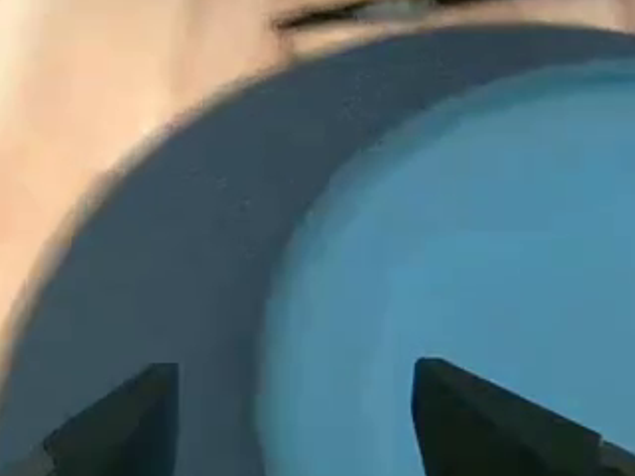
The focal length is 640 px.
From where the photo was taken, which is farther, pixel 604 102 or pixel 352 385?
pixel 604 102

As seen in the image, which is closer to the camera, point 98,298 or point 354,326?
point 354,326

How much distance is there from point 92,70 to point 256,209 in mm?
148

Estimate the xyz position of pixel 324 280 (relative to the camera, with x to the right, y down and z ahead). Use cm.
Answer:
(0.2, 1.7, 24.7)

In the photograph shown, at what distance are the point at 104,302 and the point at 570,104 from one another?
21.6cm

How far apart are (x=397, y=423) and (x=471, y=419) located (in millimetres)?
146

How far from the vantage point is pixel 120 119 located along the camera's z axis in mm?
336

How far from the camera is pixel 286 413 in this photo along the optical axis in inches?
8.58

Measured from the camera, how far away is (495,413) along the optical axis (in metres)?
0.084

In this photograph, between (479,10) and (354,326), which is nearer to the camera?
(354,326)

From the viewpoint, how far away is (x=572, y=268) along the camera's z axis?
0.257m

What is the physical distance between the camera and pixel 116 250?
0.284 meters

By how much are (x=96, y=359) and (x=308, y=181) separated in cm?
12.3

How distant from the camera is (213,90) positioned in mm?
341

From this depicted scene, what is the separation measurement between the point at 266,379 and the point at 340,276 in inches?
1.98

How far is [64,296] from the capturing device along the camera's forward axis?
0.890 ft

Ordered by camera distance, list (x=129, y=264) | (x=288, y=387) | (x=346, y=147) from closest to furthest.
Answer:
1. (x=288, y=387)
2. (x=129, y=264)
3. (x=346, y=147)

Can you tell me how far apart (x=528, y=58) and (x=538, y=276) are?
0.127 m

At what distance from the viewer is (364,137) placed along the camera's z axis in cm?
31.0

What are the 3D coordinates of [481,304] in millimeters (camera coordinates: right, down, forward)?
(61, 26, 250)

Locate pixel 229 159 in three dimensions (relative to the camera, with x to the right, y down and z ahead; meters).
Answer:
(-0.043, -0.037, 0.309)

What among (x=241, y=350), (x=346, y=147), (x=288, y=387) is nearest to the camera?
(x=288, y=387)

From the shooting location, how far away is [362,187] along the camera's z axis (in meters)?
0.267
